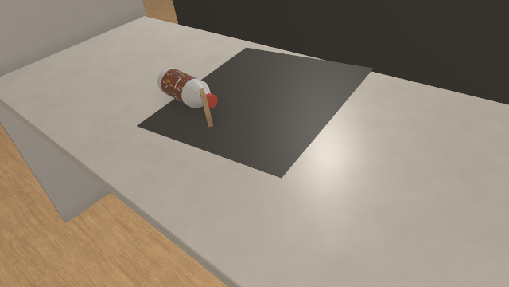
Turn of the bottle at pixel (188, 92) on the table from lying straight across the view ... 46 deg
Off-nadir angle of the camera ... 53 deg
